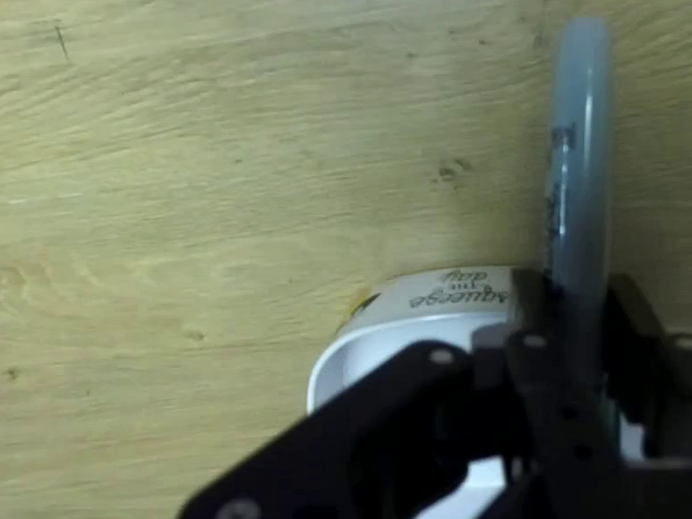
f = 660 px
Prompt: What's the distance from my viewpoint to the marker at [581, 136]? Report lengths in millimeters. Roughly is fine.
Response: Roughly 149 millimetres

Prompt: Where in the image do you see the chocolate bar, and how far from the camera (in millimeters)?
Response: Not in view

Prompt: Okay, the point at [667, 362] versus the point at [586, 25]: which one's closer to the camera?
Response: The point at [667, 362]

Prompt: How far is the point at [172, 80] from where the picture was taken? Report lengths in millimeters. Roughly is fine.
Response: Roughly 346 millimetres

